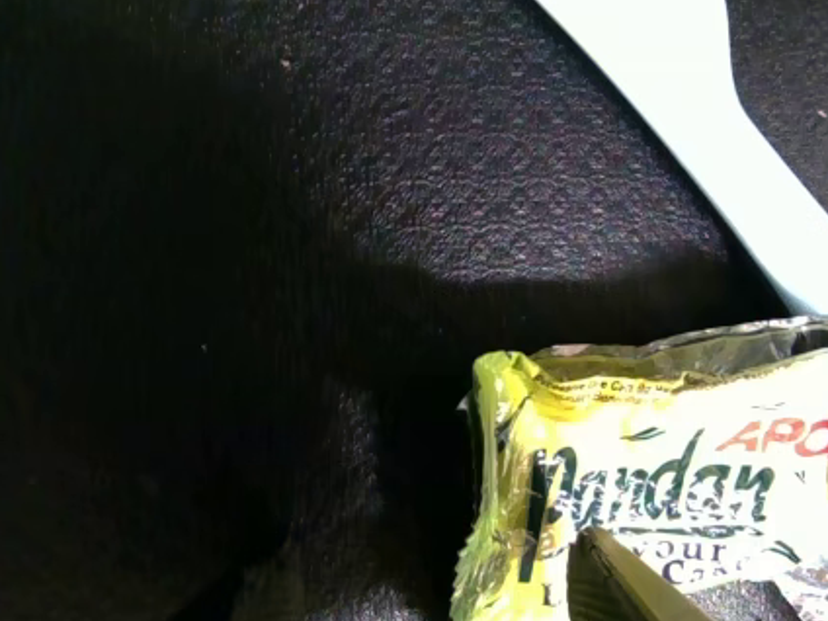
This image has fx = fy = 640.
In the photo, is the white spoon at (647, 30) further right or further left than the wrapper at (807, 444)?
left
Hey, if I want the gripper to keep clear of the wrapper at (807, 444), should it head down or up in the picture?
down
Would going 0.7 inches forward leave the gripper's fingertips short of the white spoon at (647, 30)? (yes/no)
yes
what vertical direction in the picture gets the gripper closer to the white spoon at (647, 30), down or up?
up
